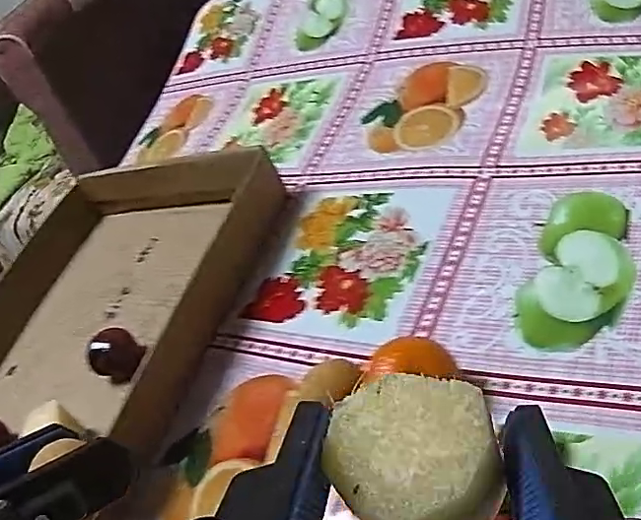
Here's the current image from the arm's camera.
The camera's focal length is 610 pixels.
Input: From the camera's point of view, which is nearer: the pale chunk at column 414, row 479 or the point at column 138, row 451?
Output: pale chunk at column 414, row 479
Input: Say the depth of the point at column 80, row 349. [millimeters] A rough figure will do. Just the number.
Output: 362
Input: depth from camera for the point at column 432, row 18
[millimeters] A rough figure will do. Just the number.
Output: 424
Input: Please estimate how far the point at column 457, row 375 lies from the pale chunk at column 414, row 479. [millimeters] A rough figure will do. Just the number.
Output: 114
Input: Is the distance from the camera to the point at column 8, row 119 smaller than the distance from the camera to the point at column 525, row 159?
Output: Nope.
